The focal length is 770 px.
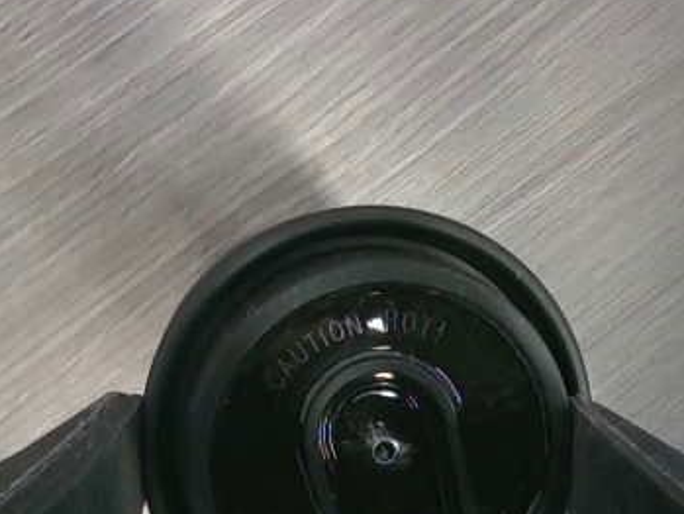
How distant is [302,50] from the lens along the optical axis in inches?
9.43

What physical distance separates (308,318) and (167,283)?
0.386ft

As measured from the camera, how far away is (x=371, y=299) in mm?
135

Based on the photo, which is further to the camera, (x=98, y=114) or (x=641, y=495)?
(x=98, y=114)

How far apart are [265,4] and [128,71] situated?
0.147ft

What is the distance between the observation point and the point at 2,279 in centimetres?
23.2

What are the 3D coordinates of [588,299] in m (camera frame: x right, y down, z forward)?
(0.090, 0.015, 0.275)

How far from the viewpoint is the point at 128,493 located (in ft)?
0.431

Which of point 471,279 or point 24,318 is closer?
point 471,279

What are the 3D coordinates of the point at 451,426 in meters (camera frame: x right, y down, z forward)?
(0.020, 0.030, 0.135)

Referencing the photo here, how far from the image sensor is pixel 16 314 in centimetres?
23.4

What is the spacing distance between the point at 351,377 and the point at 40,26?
15.0 centimetres

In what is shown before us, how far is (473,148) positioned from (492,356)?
13.2cm

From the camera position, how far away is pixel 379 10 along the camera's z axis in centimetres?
24.3

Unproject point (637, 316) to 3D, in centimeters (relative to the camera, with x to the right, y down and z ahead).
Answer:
(11.0, 2.2, 28.1)

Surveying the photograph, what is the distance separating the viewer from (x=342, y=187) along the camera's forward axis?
9.80 inches

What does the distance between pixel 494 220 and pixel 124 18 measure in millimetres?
131

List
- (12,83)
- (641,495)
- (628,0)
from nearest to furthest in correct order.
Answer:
(641,495)
(12,83)
(628,0)

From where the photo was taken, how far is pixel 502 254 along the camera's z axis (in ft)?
0.484

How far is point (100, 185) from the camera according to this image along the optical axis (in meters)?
0.234

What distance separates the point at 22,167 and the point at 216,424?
129 mm

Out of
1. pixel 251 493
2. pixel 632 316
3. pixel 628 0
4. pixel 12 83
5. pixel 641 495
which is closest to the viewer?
pixel 641 495

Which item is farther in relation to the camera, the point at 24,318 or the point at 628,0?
the point at 628,0
